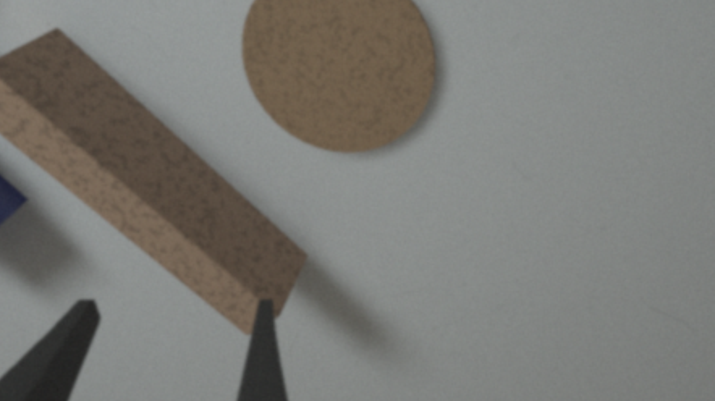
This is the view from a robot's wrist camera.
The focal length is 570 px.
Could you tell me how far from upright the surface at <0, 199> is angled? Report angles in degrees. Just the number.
0
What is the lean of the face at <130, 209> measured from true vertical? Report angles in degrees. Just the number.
90
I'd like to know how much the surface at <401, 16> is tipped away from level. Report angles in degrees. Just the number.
0
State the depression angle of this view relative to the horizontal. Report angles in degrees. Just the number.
53
